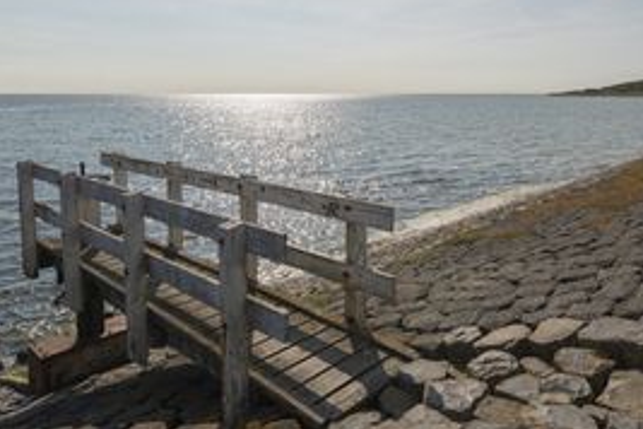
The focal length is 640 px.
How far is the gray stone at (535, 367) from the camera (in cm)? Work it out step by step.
Endpoints: (520, 358), (553, 374)
Actual span ≈ 30.6 cm
Apparent span = √((553 − 520)² + (374 − 358)²) = 37 px
Depth = focal length × actual span ÷ apparent span = 640 × 30.6 ÷ 37 = 529.3 cm
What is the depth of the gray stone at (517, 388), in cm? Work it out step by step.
Endpoints: (496, 384), (537, 397)
Actual span ≈ 33.7 cm
Apparent span = √((537 − 496)² + (397 − 384)²) = 43 px
Depth = focal length × actual span ÷ apparent span = 640 × 33.7 ÷ 43 = 501.6 cm
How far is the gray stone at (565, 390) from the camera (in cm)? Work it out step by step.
Endpoints: (538, 388), (592, 389)
Actual span ≈ 40.5 cm
Apparent span = √((592 − 538)² + (389 − 388)²) = 54 px
Depth = focal length × actual span ÷ apparent span = 640 × 40.5 ÷ 54 = 480.0 cm
